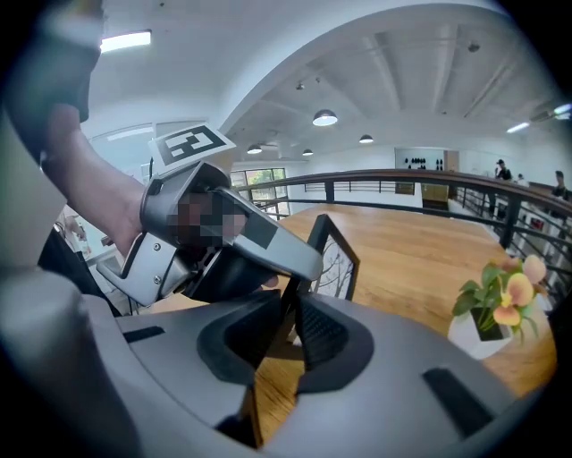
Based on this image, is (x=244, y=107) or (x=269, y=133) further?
(x=269, y=133)

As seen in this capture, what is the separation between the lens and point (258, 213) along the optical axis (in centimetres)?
10.8

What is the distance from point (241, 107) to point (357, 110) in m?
3.908

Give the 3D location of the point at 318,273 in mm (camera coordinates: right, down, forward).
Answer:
(28, 45, 120)

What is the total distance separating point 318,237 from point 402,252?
1.127 feet

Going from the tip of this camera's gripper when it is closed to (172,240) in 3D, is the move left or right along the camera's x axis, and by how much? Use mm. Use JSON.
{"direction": "left", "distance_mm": 88}

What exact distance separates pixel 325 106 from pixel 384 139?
8.885 feet

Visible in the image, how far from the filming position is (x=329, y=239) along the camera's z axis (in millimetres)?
140

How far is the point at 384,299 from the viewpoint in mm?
195

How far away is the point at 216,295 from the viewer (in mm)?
114

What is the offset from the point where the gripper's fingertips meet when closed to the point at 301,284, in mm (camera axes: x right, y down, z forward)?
(19, 2, 11)

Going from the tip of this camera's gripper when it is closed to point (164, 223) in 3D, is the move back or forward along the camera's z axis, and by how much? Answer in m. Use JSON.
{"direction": "back", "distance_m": 0.025}

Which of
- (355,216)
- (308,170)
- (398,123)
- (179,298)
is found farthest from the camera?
(308,170)

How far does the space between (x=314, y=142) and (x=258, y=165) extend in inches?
104.48

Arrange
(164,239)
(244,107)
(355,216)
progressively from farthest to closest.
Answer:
(244,107)
(355,216)
(164,239)

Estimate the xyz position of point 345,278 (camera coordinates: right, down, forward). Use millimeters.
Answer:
(76, 71, 164)

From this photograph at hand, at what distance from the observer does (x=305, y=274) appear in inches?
4.46

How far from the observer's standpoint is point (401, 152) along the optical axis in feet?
13.364

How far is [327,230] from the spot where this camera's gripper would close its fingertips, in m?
0.076

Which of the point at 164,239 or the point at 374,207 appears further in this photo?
the point at 374,207

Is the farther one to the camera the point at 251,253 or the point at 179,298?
the point at 179,298

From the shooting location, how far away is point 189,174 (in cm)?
8.9

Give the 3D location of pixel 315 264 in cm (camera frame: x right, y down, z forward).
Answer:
(2.5, 3.5, 11.8)

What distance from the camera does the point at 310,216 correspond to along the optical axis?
0.723 metres

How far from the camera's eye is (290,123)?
4.032 meters

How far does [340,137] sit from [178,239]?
6.387m

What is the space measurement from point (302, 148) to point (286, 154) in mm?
885
